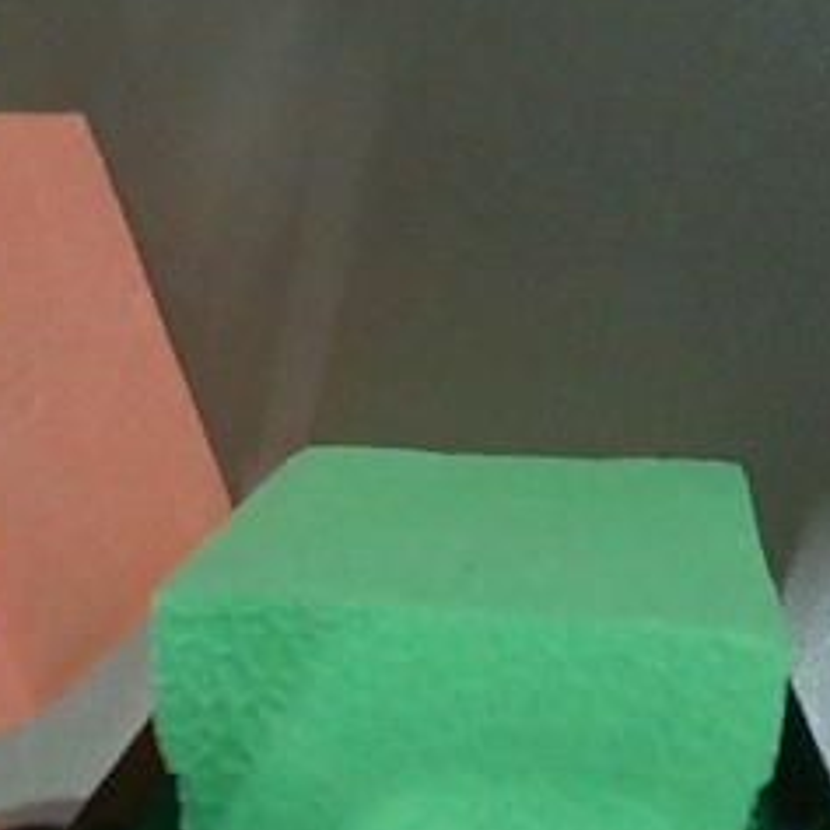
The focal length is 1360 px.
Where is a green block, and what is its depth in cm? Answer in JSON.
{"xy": [471, 695], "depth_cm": 12.5}
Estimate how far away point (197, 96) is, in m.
0.18
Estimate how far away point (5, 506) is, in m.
0.13
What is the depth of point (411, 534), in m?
0.15
